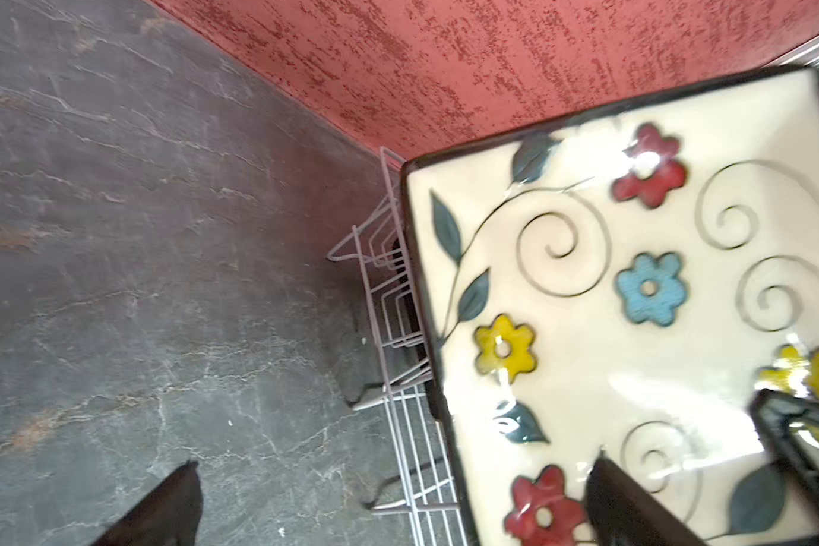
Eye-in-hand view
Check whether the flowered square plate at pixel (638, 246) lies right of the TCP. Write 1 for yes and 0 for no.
1
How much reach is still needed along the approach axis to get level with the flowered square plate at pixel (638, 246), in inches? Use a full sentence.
Counting only the direction the gripper points, the flowered square plate at pixel (638, 246) is ahead of the jaw tips by 4.7in.
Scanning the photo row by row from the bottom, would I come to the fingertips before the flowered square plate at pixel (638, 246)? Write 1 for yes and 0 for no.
1.
